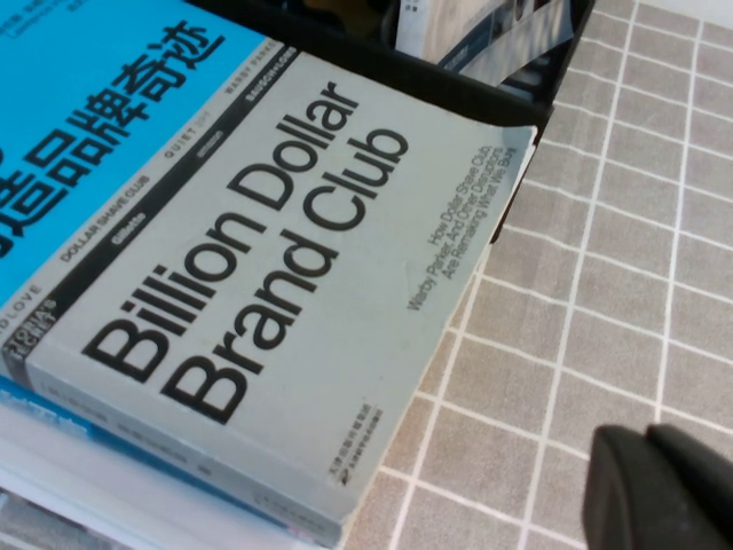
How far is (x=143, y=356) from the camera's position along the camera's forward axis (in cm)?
21.4

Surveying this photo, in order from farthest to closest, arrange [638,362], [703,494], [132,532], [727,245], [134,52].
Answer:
[727,245] → [638,362] → [134,52] → [132,532] → [703,494]

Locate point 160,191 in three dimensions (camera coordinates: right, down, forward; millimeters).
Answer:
(-74, -36, 252)

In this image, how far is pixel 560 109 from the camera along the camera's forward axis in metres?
0.456

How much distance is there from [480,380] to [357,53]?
0.535 ft

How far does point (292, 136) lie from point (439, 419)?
142 mm

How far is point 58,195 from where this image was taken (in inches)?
9.67

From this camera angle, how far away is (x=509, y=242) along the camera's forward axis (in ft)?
1.262

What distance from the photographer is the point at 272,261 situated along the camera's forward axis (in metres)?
0.241

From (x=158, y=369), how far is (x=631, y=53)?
1.414 ft

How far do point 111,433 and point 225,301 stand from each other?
5.4 cm

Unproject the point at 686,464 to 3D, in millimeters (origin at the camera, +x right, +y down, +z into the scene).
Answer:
(46, 25, 100)

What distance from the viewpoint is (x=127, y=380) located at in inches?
8.24

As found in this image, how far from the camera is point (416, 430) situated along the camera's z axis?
1.029ft

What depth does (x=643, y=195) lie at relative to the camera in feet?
1.377

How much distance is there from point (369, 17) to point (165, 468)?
0.331 meters

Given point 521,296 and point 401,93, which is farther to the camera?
point 521,296

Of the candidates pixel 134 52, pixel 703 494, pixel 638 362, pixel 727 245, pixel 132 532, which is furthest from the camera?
pixel 727 245

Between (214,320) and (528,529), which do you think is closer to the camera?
(214,320)

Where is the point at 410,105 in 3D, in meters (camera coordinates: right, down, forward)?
(0.019, -0.078, 0.294)

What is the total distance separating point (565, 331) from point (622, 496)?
0.267m

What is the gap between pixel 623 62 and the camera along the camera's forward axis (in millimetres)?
495

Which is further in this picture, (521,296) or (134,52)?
(521,296)
